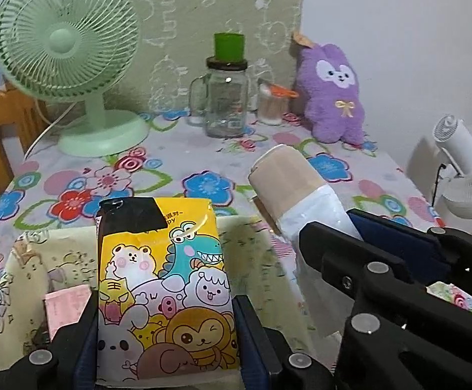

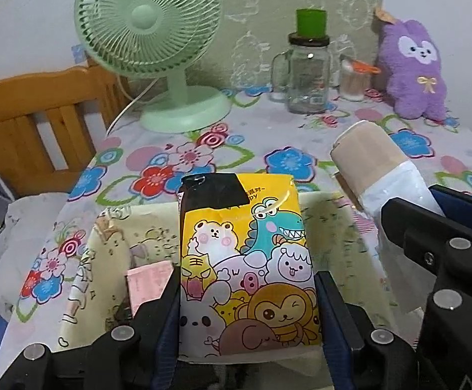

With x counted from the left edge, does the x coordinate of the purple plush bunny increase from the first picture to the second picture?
yes

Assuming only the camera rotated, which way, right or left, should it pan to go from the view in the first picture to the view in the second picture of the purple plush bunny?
left

